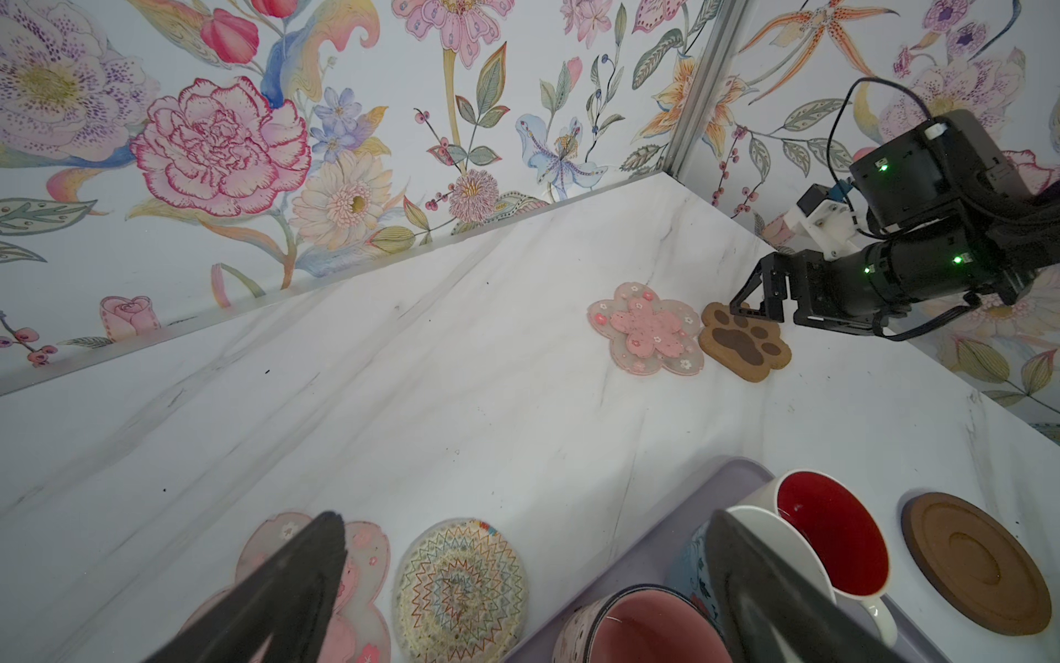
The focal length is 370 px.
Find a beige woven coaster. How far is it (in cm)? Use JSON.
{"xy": [459, 592], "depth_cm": 30.4}
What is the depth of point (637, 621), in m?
0.279
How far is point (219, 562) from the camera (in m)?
0.303
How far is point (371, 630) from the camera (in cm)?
28.5
